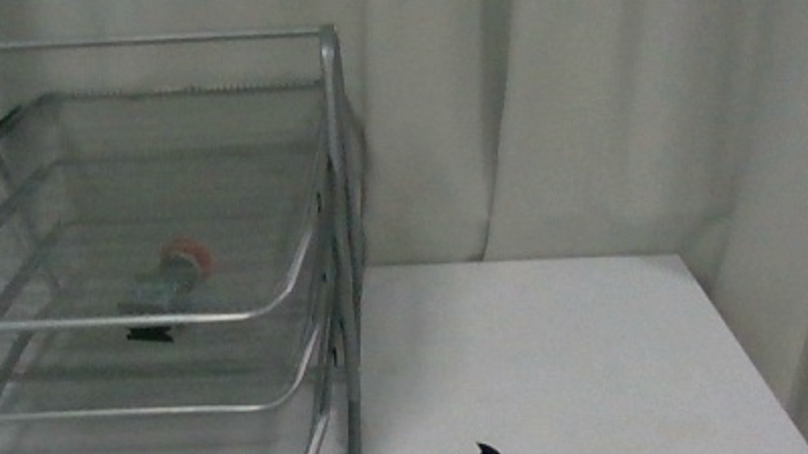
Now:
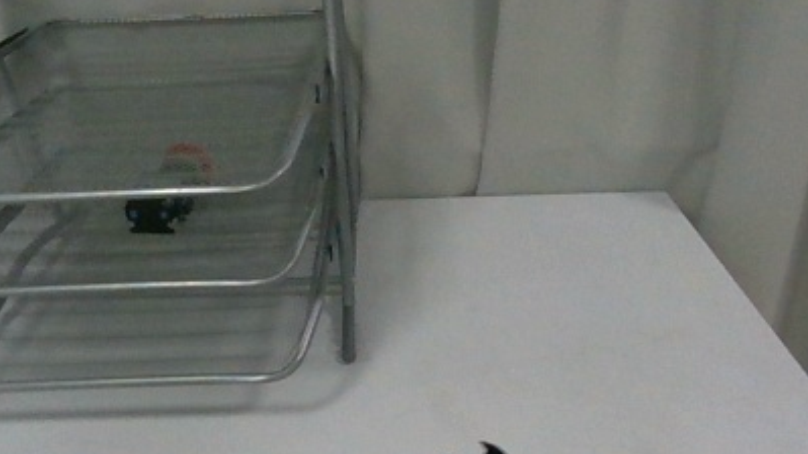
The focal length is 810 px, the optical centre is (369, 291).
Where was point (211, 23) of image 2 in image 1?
[209, 97]
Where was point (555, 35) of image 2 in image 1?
[566, 104]
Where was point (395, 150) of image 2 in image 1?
[401, 219]
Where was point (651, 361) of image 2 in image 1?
out of view
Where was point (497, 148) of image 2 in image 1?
[505, 216]
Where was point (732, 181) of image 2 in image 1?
[749, 251]
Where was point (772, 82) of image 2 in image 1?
[792, 155]
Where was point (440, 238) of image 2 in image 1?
[448, 313]
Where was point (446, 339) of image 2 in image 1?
[456, 437]
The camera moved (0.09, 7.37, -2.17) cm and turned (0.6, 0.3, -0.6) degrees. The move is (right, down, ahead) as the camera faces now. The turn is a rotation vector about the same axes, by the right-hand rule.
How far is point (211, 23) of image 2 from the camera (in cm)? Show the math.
In image 1: (209, 97)
Lens distortion: small
With the camera's turn undone = (209, 97) rotated by (-0.6, -0.3, 0.6) degrees = (207, 104)
Disparity in y = 104 - 23 = 81 px
Pixels from centre = 104 - 291 = -187 px
Depth = (focal length · move down - pixels from centre · move ahead) / disparity = (810 · 7.37 - (-187) · (-2.17)) / 81 = (5969.7 - 405.79) / 81 = 5563.91 / 81 = 68.7 cm
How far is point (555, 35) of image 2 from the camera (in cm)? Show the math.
In image 1: (566, 104)
Lens distortion: small
With the camera's turn undone = (566, 104) rotated by (-0.6, -0.3, 0.6) degrees = (563, 115)
Disparity in y = 115 - 35 = 80 px
Pixels from centre = 115 - 291 = -176 px
Depth = (focal length · move down - pixels from centre · move ahead) / disparity = (810 · 7.37 - (-176) · (-2.17)) / 80 = (5969.7 - 381.92) / 80 = 5587.78 / 80 = 69.8 cm
